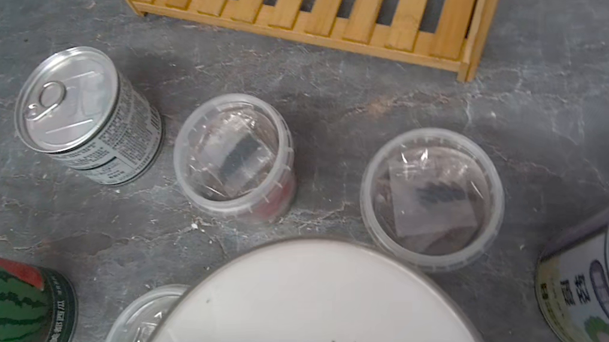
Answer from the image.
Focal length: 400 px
How wide should I open the fingers to get around the white-lidded jar near (x=235, y=139)? Report lengths in centimeters.

7.0 centimeters

Let me know the depth of the white-lidded jar near (x=235, y=139). Report lengths in centimeters.

23.8 centimeters

